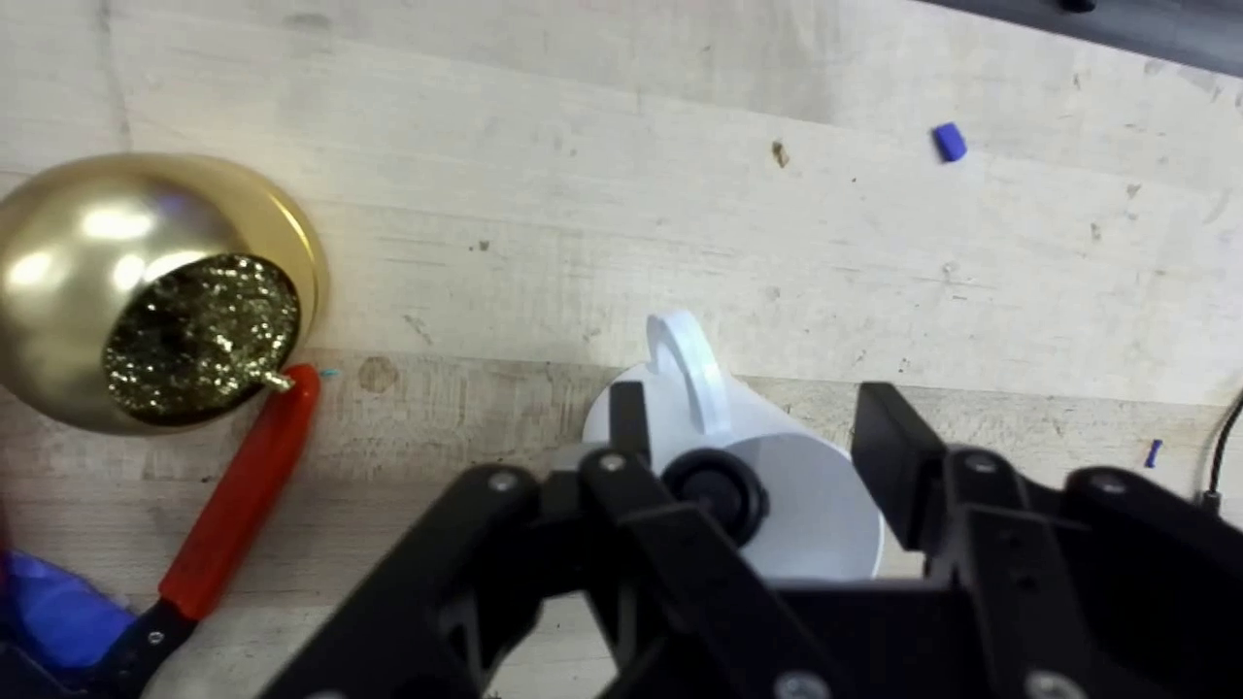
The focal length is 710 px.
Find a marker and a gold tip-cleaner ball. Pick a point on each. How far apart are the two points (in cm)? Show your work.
Marker: pixel (712, 489), depth ≈ 15.8 cm
Gold tip-cleaner ball: pixel (155, 292), depth ≈ 15.5 cm
Gap in the image plane ≈ 12.9 cm
Depth gap = 15.8 - 15.5 = 0.3 cm
Total distance = √(gap in the image plane² + depth gap²) = √(12.9² + 0.3²) = 12.9 cm
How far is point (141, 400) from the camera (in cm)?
16.1
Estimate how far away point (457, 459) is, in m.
0.246
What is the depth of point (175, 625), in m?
0.226
